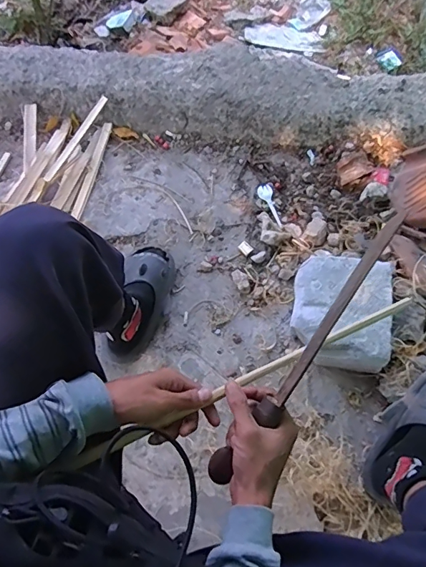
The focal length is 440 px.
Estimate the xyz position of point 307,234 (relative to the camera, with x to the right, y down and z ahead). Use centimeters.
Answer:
(23.1, -12.0, 106.7)

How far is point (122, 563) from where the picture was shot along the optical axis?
14.64 inches

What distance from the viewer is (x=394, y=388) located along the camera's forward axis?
0.892 metres

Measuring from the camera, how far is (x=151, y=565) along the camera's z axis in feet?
1.207

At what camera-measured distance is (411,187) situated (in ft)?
3.549

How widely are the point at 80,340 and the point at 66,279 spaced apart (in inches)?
2.87

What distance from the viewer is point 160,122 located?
122.0 cm

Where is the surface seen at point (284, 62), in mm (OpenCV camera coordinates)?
(208, -642, 1257)

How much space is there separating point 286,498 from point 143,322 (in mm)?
456

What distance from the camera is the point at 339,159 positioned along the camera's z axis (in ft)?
3.826

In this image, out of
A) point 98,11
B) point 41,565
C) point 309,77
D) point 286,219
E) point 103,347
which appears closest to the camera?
point 41,565

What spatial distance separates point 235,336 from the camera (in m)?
1.004

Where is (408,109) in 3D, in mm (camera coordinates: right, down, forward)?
(518, -461, 1152)

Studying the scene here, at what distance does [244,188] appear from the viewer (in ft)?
3.807

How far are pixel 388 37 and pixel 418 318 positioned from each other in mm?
1515

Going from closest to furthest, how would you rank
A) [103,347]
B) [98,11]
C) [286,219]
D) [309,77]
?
[103,347], [286,219], [309,77], [98,11]

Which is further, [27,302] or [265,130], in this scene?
[265,130]

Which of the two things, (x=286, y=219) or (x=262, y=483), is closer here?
(x=262, y=483)

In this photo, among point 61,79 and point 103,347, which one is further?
point 61,79

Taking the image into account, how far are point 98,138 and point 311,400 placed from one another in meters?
0.888

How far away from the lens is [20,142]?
120.6 cm

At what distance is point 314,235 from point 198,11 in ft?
5.107

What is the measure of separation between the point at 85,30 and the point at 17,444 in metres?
2.133
